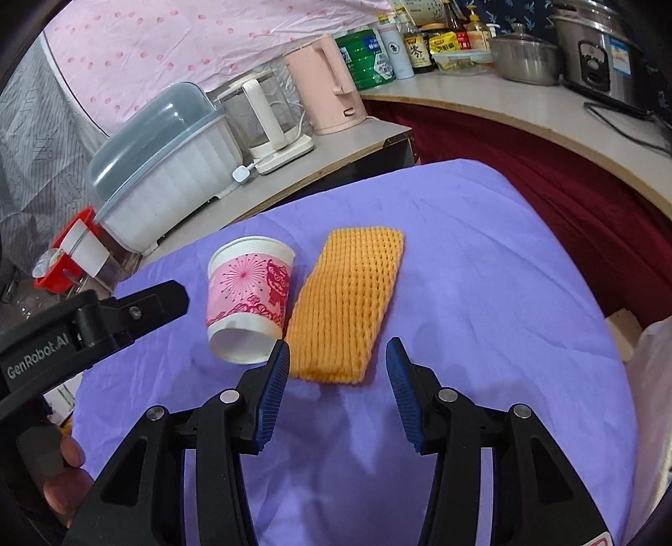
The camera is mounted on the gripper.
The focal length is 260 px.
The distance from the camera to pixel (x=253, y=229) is 0.308 meters.
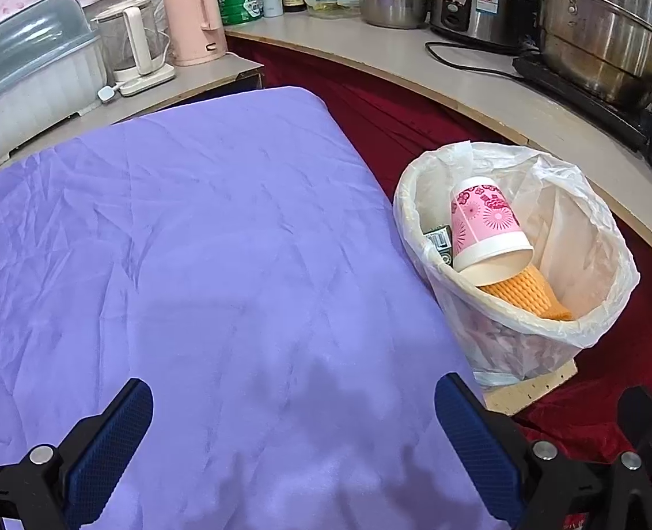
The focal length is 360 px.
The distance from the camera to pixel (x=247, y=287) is 0.284 meters.
